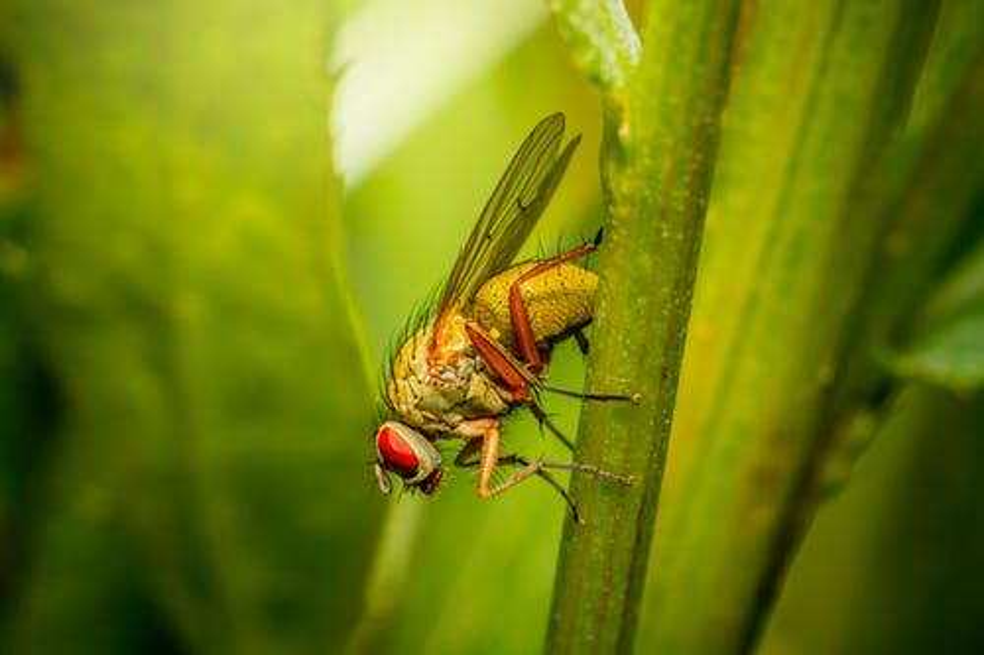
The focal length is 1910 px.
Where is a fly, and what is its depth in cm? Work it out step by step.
Pixel: (491, 339)
Edge pixels: (431, 492), (561, 115)
Apparent size = sqrt((561 - 431)**2 + (492 - 115)**2) = 399 px
Physical size ~ 1.1 cm
Distance = focal length * physical size / apparent size = 1910 * 1.1 / 399 = 5.3 cm
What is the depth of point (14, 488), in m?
0.057
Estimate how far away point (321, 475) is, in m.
0.051
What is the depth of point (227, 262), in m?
0.049
